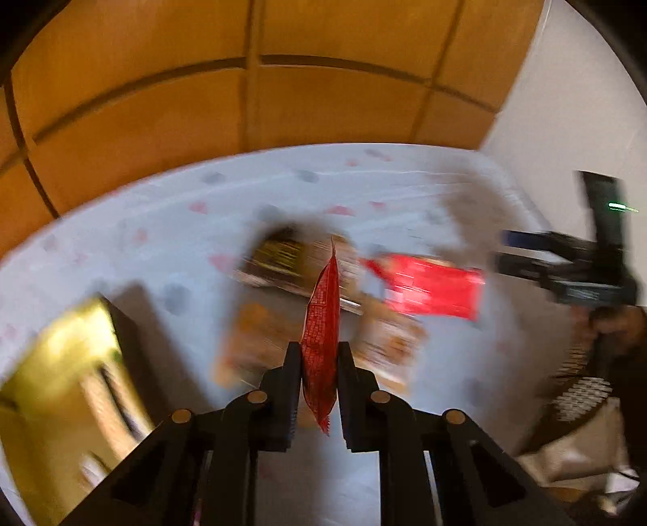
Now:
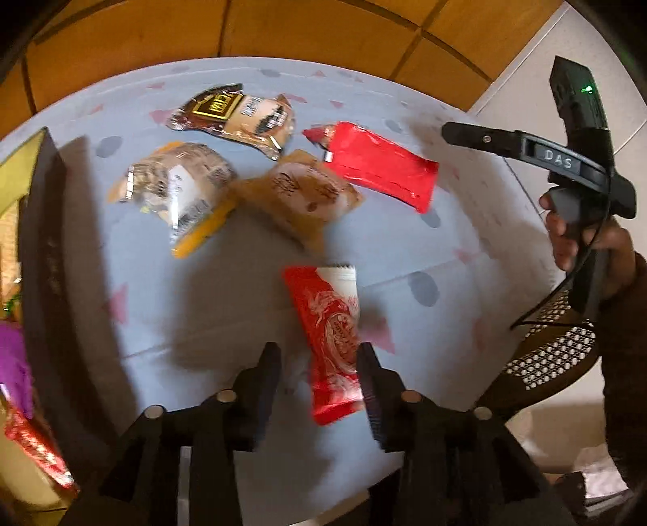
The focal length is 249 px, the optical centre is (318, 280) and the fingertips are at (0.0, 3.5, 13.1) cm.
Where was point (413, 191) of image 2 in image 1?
[464, 306]
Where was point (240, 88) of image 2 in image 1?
[297, 224]
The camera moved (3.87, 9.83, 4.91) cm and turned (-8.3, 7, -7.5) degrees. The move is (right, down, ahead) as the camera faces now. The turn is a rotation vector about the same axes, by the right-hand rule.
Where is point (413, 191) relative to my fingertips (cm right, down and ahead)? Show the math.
In image 1: (464, 306)
Lens distortion: too large to triangulate
Estimated depth: about 22.3 cm
Right of the camera: about 9.4 cm
Down from the camera: about -8.8 cm
From the fingertips = (right, down, depth) - fingertips = (9.4, -8.8, 22.3) - (0.0, 3.5, 13.1) = (9.4, -12.3, 9.2) cm
Between the fingers? no
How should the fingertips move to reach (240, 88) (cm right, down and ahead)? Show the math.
In image 1: (297, 224)
Lens distortion: too large to triangulate
Estimated depth: about 18.5 cm
Right of the camera: about -7.8 cm
Down from the camera: about -19.3 cm
From the fingertips = (right, down, depth) - fingertips = (-7.8, -19.3, 18.5) - (0.0, 3.5, 13.1) = (-7.8, -22.8, 5.4) cm
Between the fingers? no
